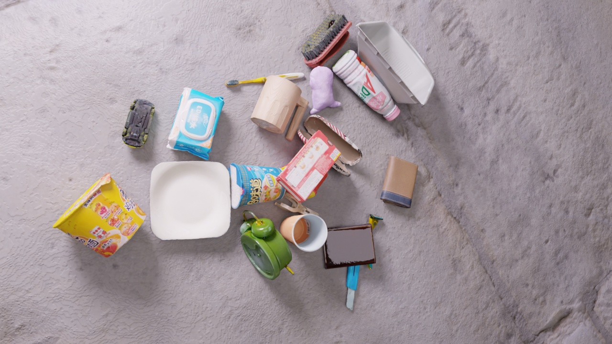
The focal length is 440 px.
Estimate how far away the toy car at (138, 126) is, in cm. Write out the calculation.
Edges: (145, 100), (131, 147)
True span ≈ 10.2 cm
Apparent span = √((145 − 131)² + (147 − 100)²) = 49 px
Distance = focal length × true span ÷ apparent span = 440 × 10.2 ÷ 49 = 91.6 cm
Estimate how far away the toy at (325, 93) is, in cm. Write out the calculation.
Edges: (318, 66), (318, 112)
True span ≈ 10.8 cm
Apparent span = 112 − 66 = 46 px
Distance = focal length × true span ÷ apparent span = 440 × 10.8 ÷ 46 = 103.3 cm
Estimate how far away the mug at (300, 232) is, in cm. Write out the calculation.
Edges: (279, 231), (327, 231)
True span ≈ 10.5 cm
Apparent span = 327 − 279 = 48 px
Distance = focal length × true span ÷ apparent span = 440 × 10.5 ÷ 48 = 96.2 cm
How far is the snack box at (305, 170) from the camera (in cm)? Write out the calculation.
Edges: (330, 142), (289, 192)
True span ≈ 14.1 cm
Apparent span = √((330 − 289)² + (192 − 142)²) = 65 px
Distance = focal length × true span ÷ apparent span = 440 × 14.1 ÷ 65 = 95.4 cm
